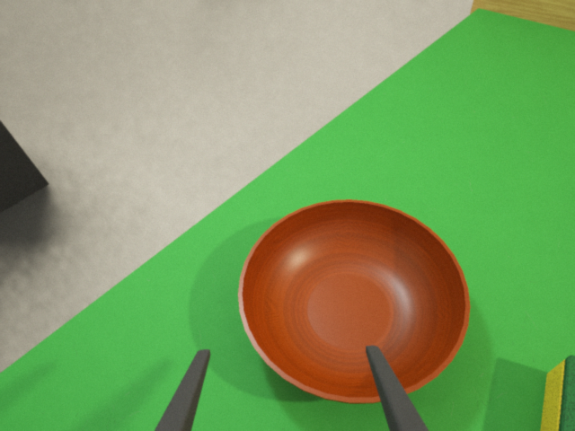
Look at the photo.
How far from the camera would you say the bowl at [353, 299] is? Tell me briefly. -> The bowl at [353, 299] is at a depth of 33.2 cm.
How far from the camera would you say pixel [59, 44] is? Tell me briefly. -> Pixel [59, 44] is at a depth of 219.6 cm.
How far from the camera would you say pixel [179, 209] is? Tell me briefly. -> Pixel [179, 209] is at a depth of 131.6 cm.
